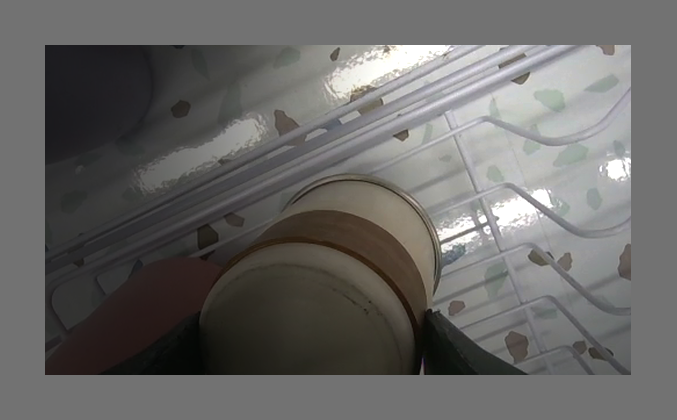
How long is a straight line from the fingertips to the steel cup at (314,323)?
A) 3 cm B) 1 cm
A
